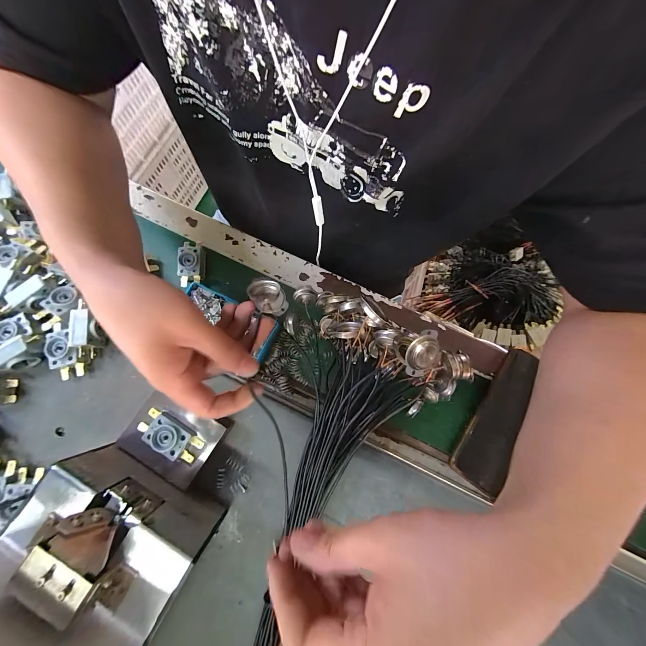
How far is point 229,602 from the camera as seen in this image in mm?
255

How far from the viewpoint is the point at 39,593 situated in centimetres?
16.3

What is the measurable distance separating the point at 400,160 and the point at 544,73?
0.086 meters

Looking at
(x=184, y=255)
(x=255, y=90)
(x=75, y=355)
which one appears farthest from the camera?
(x=184, y=255)

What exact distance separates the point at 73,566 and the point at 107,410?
14.6 cm

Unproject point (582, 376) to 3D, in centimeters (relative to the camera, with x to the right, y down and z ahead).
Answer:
(17.3, 3.5, 18.1)

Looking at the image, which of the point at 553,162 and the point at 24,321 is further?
the point at 24,321

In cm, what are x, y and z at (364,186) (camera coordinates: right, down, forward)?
(3.6, -11.8, 23.6)

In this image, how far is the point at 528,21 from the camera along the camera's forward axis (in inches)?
4.75

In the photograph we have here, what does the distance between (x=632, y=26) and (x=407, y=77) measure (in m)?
0.091

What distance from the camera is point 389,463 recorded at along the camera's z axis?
0.935 feet

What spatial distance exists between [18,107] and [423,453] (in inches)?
18.78

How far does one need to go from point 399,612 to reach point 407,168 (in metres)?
0.257

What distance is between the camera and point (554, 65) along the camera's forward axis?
127 millimetres

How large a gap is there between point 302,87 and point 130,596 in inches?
14.32

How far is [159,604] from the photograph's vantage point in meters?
0.186

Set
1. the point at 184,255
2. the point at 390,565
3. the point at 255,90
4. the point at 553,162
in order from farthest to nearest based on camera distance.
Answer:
1. the point at 184,255
2. the point at 255,90
3. the point at 553,162
4. the point at 390,565

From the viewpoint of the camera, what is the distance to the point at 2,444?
0.871 ft

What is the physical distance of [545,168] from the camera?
0.526 ft

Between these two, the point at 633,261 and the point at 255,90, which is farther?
the point at 255,90

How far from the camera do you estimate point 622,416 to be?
161mm

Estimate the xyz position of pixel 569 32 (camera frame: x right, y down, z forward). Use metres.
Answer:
(0.106, -0.125, 0.118)
